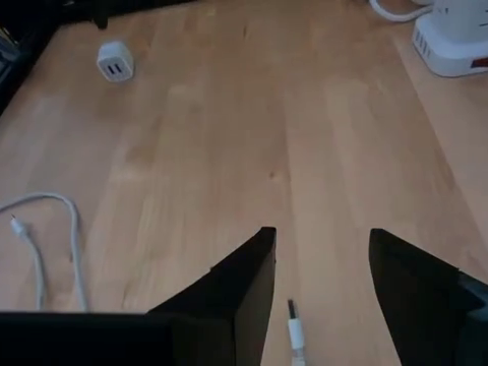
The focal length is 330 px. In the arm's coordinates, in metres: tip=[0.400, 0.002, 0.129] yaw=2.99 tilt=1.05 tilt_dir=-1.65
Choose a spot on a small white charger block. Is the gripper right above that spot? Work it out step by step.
Small white charger block: pixel (116, 65)
Going straight down, the gripper lands at: (331, 344)
Gap right in the image: about -0.223 m
Gap up in the image: about 0.297 m
Image right, in the arm's axes = (cos(yaw), sin(yaw)) = (cos(2.99), sin(2.99)) = (-0.989, 0.151)
Image up, in the arm's axes = (-sin(yaw), cos(yaw)) = (-0.151, -0.989)
Move = gap right * image right + gap up * image up = -0.223 * (-0.989, 0.151) + 0.297 * (-0.151, -0.989) = (0.176, -0.327) m
Target = tip + move = (0.400, 0.002) + (0.176, -0.327) = (0.576, -0.325) m
Length of the move = sqrt(0.176^2 + (-0.327)^2) = 0.371 m
Lined up (within 0.02 m)? 0.371 >= 0.02, so no
